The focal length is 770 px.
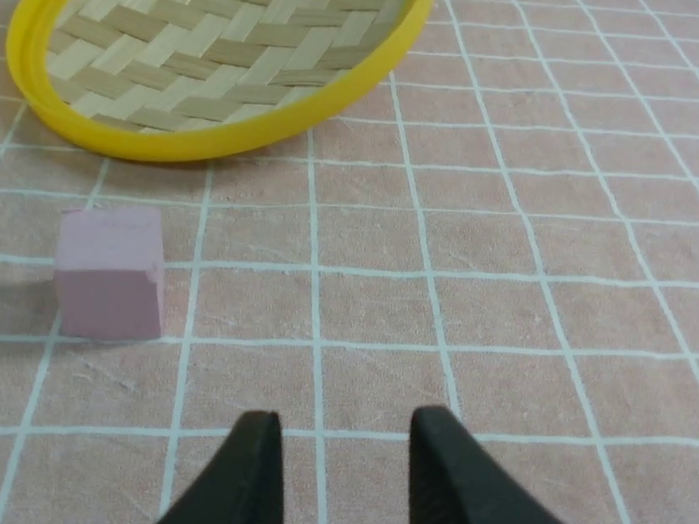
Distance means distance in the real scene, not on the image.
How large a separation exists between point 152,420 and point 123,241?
0.203ft

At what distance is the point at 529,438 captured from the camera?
0.841ft

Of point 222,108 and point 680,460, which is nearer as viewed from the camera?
point 680,460

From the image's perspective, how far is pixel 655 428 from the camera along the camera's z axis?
26.3 centimetres

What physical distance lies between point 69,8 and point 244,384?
0.27 metres

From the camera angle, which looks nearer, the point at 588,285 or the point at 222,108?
the point at 588,285

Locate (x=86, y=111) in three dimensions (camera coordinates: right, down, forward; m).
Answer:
(-0.128, -0.073, 0.370)

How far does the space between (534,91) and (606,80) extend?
0.154 feet

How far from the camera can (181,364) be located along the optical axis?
269 millimetres

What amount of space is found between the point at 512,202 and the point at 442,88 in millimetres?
102

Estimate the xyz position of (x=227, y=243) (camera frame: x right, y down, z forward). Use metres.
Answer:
(-0.050, -0.008, 0.315)

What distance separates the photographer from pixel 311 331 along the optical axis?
28.4 cm

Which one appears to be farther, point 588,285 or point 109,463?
point 588,285

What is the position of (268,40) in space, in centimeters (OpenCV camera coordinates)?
(-4.2, -11.4, 39.6)

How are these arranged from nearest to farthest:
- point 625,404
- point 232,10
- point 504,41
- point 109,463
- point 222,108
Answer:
1. point 109,463
2. point 625,404
3. point 222,108
4. point 232,10
5. point 504,41

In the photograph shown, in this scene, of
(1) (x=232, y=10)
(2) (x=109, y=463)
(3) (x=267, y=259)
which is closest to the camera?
(2) (x=109, y=463)

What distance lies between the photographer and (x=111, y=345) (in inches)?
10.72

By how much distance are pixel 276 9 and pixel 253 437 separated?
0.35 m

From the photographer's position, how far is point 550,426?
0.26 m

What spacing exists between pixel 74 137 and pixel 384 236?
151mm

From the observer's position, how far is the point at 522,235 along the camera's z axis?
0.33 m

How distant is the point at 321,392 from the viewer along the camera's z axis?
264mm

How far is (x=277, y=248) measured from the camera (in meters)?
0.32
